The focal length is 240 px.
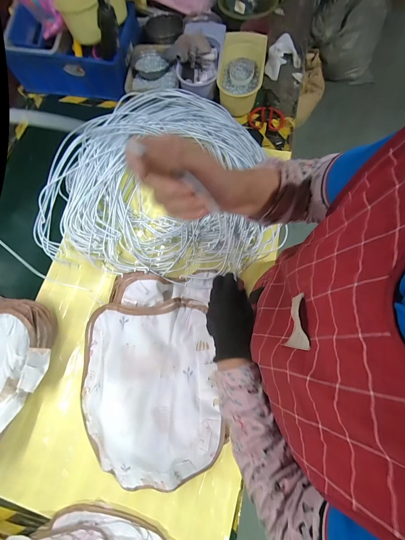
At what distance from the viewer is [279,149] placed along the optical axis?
778 mm

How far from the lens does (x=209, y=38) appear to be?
0.836 metres

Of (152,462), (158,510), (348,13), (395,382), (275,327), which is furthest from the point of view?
(348,13)

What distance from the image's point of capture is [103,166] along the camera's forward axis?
27.75 inches

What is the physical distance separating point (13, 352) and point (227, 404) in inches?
18.96

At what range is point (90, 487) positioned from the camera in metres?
0.535

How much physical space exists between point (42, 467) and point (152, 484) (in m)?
0.260

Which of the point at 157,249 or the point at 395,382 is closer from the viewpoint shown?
the point at 395,382

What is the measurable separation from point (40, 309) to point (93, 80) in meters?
0.787

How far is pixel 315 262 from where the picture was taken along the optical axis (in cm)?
27.0

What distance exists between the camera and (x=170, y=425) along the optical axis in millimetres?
505

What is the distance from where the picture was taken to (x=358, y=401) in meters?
0.187

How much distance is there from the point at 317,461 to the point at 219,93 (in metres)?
0.924

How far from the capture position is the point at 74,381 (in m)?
0.599

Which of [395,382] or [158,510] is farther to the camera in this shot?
[158,510]

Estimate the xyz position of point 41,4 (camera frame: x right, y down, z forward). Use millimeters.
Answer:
(-520, -855, 767)

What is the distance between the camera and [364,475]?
181mm

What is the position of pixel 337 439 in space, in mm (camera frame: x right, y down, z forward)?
(114, 143, 206)

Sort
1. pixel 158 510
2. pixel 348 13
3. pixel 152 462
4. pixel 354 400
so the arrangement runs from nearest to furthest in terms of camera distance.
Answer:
pixel 354 400 < pixel 152 462 < pixel 158 510 < pixel 348 13

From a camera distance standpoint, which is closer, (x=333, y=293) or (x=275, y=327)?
(x=333, y=293)

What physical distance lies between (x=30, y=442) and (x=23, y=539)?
167 millimetres

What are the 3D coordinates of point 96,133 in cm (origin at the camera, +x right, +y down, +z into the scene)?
(-31.7, -40.9, 71.8)

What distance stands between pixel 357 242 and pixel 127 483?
0.614m
